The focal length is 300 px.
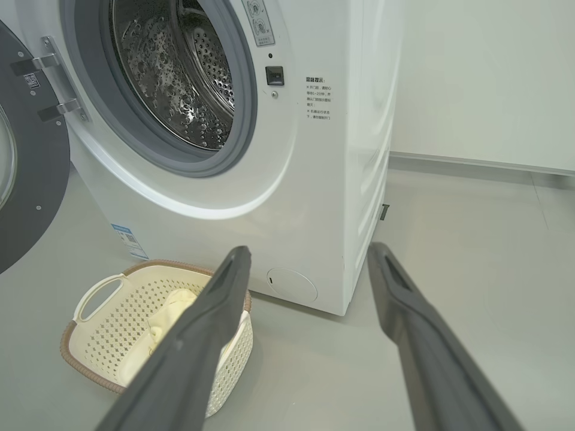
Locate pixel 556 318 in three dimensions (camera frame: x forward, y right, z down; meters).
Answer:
(0.554, 0.543, 0.209)

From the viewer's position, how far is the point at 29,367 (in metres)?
0.620

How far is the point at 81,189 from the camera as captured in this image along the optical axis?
3.930 feet

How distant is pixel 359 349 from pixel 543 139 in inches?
32.13

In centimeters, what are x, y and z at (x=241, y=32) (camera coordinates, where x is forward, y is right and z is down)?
(34.7, -5.3, -21.1)

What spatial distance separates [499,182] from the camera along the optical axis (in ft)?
3.080

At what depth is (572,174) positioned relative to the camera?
0.831 m

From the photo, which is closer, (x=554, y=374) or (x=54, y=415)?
(x=554, y=374)

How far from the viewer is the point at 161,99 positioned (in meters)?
0.590

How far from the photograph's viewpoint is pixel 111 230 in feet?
3.143

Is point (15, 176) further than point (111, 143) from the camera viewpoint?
No

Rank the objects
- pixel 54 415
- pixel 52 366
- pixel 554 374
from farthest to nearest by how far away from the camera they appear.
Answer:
pixel 52 366
pixel 54 415
pixel 554 374

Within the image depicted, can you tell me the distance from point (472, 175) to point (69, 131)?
1120 millimetres

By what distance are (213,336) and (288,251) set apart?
448mm

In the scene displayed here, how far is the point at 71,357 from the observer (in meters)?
0.467

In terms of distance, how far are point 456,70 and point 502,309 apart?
0.639m

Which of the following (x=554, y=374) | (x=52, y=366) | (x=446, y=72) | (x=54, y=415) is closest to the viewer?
(x=554, y=374)

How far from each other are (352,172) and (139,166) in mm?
411

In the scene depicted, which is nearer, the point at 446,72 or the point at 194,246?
the point at 194,246

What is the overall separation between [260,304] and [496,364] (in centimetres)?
46.8

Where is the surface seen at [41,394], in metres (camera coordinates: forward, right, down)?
(0.571, -0.461, 0.336)

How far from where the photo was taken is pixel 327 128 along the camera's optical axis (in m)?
0.353

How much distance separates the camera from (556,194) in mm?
856
